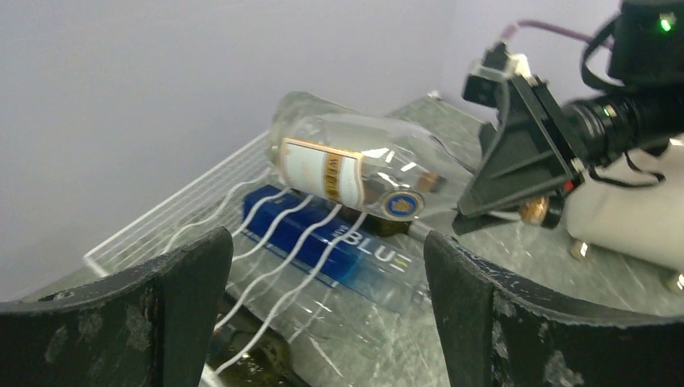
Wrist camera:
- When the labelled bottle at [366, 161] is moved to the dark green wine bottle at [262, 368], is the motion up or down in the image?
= down
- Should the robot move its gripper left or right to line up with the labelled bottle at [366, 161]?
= right
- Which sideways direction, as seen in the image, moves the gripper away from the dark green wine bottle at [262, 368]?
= right
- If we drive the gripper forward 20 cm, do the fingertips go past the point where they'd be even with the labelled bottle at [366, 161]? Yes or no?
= yes
